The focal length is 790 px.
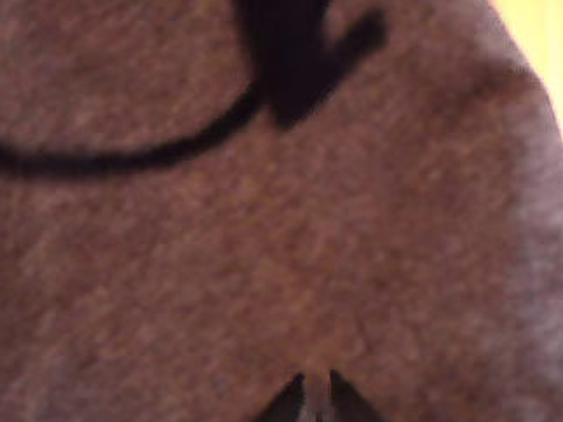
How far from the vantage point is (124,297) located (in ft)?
0.44

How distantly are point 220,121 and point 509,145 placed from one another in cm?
4.9

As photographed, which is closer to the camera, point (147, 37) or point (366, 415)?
point (366, 415)

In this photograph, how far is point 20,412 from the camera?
0.433 ft

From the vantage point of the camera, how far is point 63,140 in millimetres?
139

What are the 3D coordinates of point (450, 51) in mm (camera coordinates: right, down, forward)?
(29, -27, 134)

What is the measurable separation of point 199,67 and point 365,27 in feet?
0.10

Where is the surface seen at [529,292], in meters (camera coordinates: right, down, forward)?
(0.040, 0.013, 0.125)

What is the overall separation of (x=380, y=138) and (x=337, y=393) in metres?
0.04

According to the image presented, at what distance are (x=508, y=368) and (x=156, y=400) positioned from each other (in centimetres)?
5.7

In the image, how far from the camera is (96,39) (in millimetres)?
143

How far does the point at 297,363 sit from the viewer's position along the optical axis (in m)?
0.13

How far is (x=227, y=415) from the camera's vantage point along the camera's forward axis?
12.7 centimetres

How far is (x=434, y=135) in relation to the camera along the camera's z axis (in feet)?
0.44

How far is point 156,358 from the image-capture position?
0.13m

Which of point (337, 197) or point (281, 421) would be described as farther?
point (337, 197)

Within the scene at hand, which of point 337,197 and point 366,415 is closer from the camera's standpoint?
point 366,415

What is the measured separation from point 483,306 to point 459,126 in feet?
0.10

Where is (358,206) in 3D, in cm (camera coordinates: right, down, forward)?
(1.3, -0.1, 13.2)

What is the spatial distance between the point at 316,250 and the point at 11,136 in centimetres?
5.7

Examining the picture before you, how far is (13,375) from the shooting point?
133 mm
